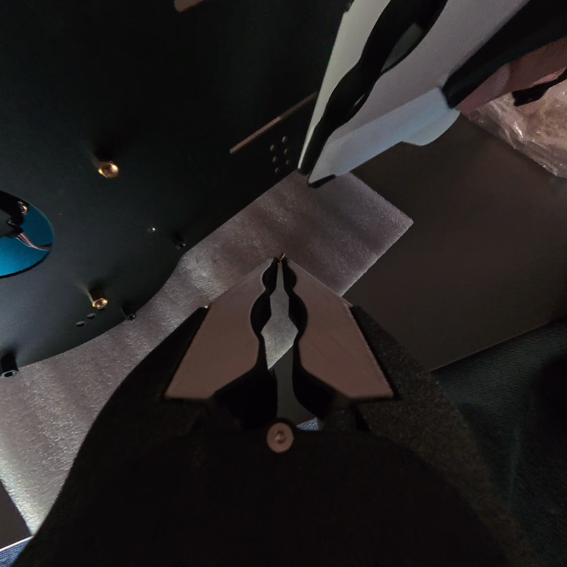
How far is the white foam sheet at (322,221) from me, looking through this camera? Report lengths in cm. 16.1 centimetres
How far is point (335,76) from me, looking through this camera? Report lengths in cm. 10.5 centimetres
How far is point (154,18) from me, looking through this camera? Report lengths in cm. 8.1 centimetres
